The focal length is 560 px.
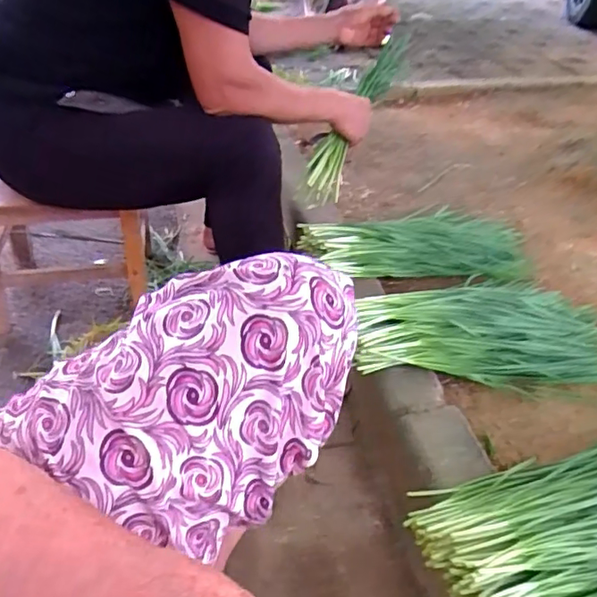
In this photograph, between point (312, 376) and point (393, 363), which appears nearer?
point (312, 376)

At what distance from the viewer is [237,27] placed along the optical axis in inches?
26.74

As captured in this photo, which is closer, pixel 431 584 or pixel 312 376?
pixel 312 376

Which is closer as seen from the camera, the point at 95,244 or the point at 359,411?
the point at 359,411

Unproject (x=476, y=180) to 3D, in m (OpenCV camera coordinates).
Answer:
(0.432, -0.285, 1.346)

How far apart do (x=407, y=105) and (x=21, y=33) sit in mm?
1169

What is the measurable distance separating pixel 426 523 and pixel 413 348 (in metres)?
0.267

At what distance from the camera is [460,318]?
0.840m

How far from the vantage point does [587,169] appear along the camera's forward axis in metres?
1.342

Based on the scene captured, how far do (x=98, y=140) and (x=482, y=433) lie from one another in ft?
2.212

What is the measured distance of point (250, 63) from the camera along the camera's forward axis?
709 mm

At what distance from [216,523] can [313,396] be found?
10.0 cm

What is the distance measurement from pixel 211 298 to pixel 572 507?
48.5 cm

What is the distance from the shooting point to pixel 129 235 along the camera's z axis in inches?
37.88

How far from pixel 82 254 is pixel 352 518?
32.83 inches

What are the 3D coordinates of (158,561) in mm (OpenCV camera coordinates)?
(-64, 120, 253)

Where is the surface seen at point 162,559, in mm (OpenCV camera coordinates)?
(-62, 120, 254)

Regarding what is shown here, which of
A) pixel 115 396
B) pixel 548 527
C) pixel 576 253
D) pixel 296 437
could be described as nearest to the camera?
pixel 115 396

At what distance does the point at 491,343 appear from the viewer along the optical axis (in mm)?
845

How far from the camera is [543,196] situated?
1.324 m

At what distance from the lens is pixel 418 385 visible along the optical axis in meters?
0.796

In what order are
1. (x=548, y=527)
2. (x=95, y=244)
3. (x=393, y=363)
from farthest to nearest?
(x=95, y=244), (x=393, y=363), (x=548, y=527)

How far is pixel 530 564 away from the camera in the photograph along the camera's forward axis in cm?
53.3
